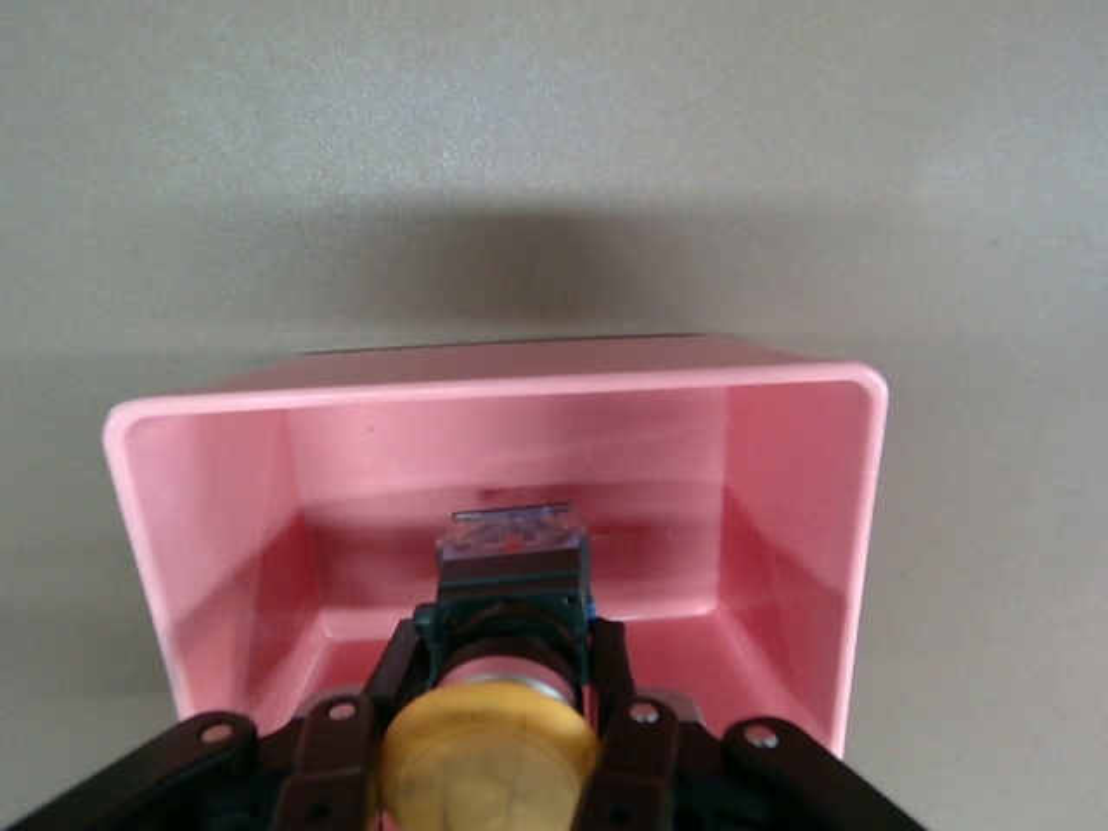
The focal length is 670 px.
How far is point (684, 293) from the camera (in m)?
0.193
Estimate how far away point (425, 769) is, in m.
0.104
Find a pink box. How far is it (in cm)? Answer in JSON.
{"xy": [289, 492], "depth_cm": 19.0}
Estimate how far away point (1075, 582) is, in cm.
23.5
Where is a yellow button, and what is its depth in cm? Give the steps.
Position in the image: (478, 757)
Opposite edges: (381, 756), (596, 756)
Apparent size = 596 - 381 = 215 px
Actual size ≈ 3.5 cm
Depth = focal length * actual size / apparent size = 670 * 3.5 / 215 = 10.9 cm
